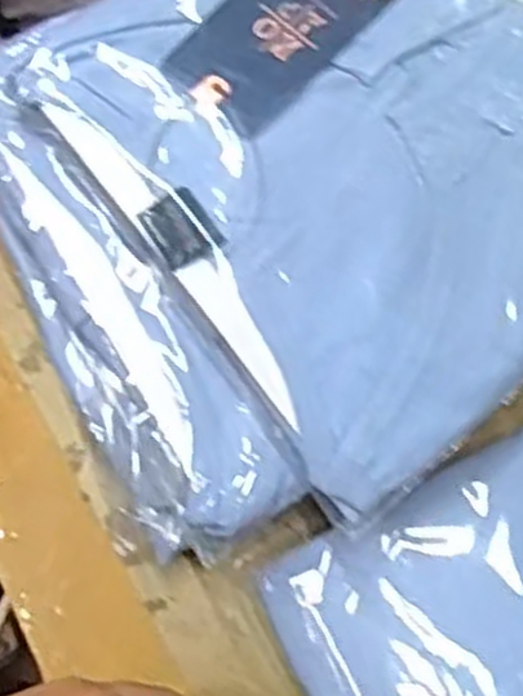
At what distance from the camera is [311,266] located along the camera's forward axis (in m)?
0.347

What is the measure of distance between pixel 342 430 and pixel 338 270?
0.058 meters

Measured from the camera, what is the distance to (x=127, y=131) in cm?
34.9

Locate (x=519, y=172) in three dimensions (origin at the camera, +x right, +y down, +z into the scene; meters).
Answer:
(0.101, -0.068, 0.362)

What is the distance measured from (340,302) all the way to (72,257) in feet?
0.333

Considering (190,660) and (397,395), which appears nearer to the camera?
(397,395)

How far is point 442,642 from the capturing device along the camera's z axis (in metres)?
0.362

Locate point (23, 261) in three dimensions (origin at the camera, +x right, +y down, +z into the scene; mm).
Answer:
(-92, -34, 372)

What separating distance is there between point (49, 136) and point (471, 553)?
0.225m

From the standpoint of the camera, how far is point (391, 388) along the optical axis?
345 mm

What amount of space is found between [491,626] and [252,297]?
15.0 centimetres

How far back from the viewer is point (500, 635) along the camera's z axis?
1.187ft

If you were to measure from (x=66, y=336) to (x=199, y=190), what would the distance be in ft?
0.251

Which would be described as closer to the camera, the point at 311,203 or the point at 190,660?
the point at 311,203

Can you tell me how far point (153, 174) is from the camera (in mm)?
345

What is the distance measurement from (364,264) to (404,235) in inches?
0.76

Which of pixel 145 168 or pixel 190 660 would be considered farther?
pixel 190 660

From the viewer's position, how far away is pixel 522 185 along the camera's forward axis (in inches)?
14.21

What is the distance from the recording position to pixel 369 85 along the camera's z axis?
360 millimetres

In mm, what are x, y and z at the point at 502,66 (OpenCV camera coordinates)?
(97, -113, 367)

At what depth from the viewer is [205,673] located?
1.283 ft
